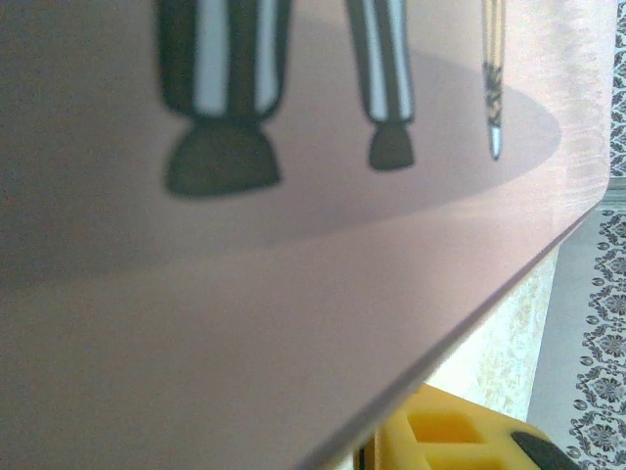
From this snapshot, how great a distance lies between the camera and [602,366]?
508 millimetres

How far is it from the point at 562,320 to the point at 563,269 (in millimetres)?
83

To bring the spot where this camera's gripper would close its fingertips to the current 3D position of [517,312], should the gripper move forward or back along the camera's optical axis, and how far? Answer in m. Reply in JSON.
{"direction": "forward", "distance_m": 0.299}

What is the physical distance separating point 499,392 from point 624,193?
430 mm

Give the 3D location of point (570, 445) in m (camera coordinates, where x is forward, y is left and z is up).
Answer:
(0.485, -0.337, -0.263)

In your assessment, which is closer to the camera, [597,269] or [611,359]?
[611,359]

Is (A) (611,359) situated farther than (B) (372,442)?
Yes

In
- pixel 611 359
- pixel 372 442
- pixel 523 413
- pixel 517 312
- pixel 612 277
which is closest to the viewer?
pixel 372 442

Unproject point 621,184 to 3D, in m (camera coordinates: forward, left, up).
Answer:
(0.583, -0.483, 0.082)

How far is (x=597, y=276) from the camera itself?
1.847 feet

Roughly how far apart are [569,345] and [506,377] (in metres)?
0.237

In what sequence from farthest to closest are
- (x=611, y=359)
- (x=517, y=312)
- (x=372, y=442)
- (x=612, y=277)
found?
(x=612, y=277), (x=611, y=359), (x=517, y=312), (x=372, y=442)

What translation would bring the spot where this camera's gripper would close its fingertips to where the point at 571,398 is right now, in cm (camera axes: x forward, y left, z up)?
(41.4, -35.3, -17.9)

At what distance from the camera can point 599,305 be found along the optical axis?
545 millimetres

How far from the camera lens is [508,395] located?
0.390 meters

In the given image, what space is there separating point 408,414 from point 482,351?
28.9cm

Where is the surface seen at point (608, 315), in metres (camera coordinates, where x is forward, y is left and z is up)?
(0.532, -0.423, -0.108)

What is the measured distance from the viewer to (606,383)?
49.6 centimetres

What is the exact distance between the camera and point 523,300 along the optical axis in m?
0.407

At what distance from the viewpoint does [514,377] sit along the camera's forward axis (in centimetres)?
40.6

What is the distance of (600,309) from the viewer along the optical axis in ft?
1.775

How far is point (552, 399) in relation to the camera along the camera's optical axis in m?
0.519

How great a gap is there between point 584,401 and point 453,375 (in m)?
0.364

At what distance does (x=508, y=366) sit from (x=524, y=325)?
0.062m

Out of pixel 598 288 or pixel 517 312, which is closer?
pixel 517 312

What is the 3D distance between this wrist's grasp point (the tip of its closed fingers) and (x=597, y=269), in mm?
642
